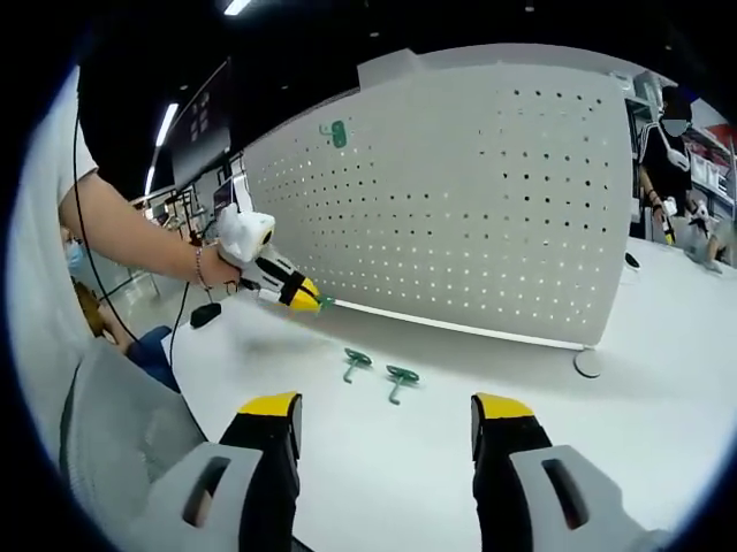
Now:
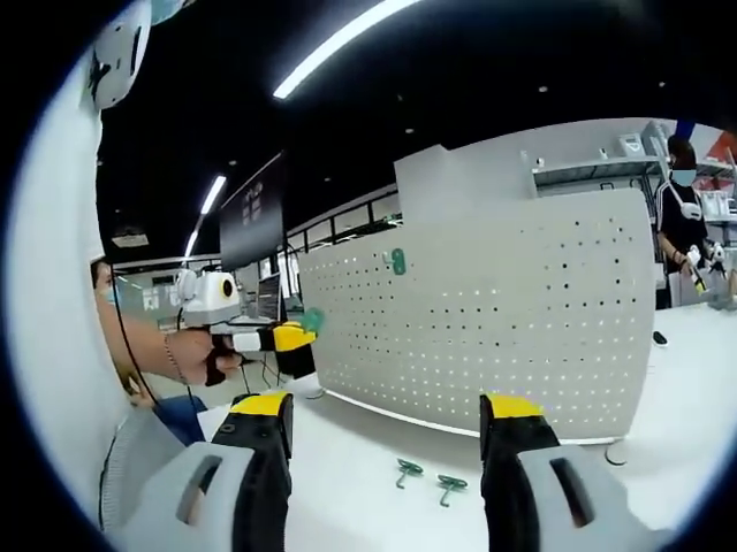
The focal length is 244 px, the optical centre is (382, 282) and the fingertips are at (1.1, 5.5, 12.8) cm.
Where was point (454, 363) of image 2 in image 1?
[402, 254]
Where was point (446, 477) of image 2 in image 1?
[395, 368]
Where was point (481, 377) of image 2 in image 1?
[433, 270]
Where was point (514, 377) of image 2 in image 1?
[467, 272]
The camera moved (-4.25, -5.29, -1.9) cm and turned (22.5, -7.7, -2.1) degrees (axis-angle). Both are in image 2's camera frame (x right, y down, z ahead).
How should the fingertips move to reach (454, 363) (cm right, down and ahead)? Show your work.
Match in image 1: (402, 254)
Lens distortion: too large to triangulate
Depth by eye ~ 36.2 cm
Right of the camera ~ 11.5 cm
Down from the camera ~ 12.9 cm
Offset = (right, down, depth) - fingertips = (11.5, 12.9, 36.2) - (1.1, 5.5, 12.8) = (10.4, 7.4, 23.4) cm
Is that point where the fingertips would close? no
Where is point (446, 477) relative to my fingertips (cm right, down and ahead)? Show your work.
Match in image 1: (395, 368)
Lens distortion: too large to triangulate
Depth by eye ~ 24.4 cm
Right of the camera ~ 8.7 cm
Down from the camera ~ 26.5 cm
Offset = (right, down, depth) - fingertips = (8.7, 26.5, 24.4) - (1.1, 5.5, 12.8) = (7.6, 21.0, 11.6) cm
Is that point where the fingertips would close? no
